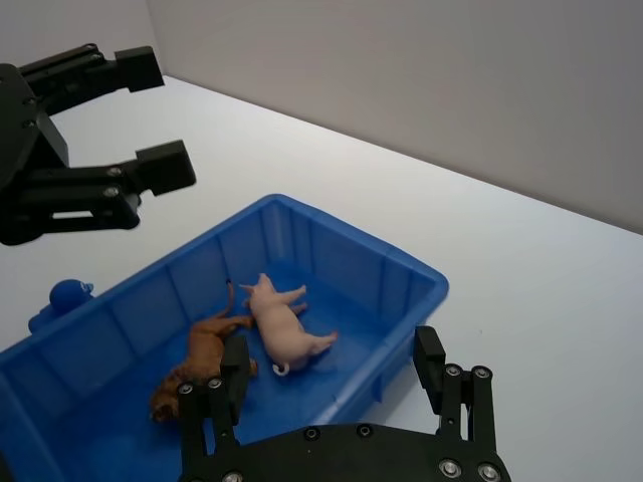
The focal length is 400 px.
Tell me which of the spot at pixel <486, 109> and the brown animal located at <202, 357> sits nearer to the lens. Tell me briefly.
Pretty sure it's the brown animal located at <202, 357>.
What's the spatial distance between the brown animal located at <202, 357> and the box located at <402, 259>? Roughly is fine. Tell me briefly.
Roughly 6 inches in a straight line.
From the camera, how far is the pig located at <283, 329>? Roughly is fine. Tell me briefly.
Its depth is about 12 inches.
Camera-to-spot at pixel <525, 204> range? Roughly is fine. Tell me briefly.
It's 18 inches away.
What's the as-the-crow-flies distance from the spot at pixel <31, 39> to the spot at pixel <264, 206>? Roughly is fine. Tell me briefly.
About 23 inches apart.
